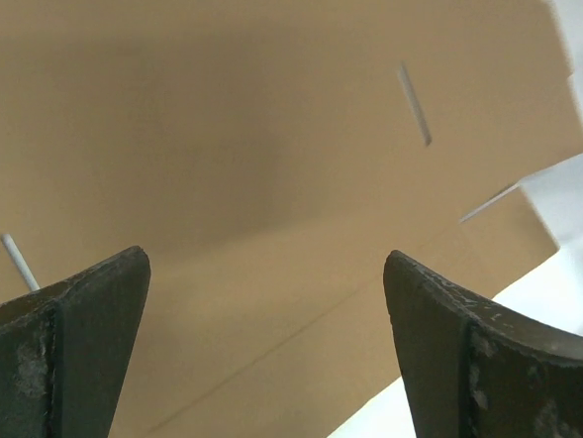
to reach the cardboard at (175, 113) do the jaws go right? Format: JSON
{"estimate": false}
How far in front of the tool tip does the cardboard at (175, 113) sit along the gripper's pointing direction, ignoring sideways offset in millimetres? Format: JSON
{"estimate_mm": 100}
